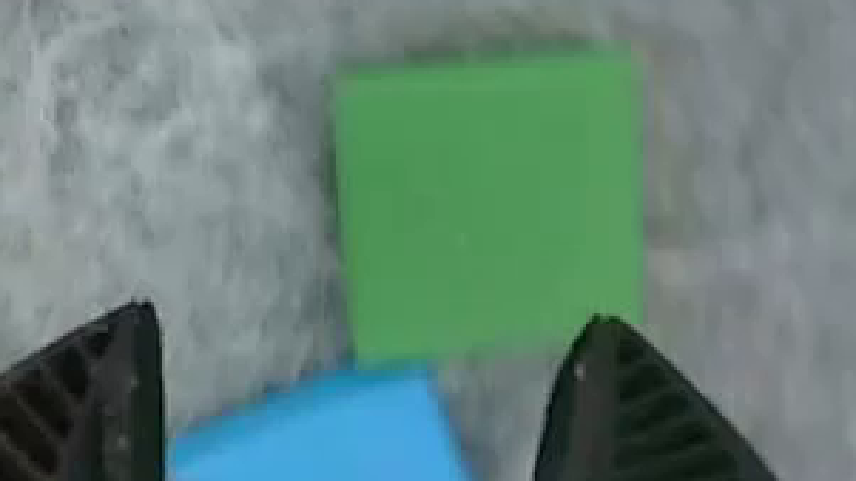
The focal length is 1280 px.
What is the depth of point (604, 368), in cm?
12.0
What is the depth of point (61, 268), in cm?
16.0
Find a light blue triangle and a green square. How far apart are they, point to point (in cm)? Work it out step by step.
Light blue triangle: at (351, 453), depth ≈ 16.2 cm
Green square: at (484, 172), depth ≈ 15.4 cm
Gap in the image plane ≈ 3.9 cm
Depth gap = 16.2 - 15.4 = 0.8 cm
Distance = √(gap in the image plane² + depth gap²) = √(3.9² + 0.8²) = 4.0 cm
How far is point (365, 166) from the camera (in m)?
0.15
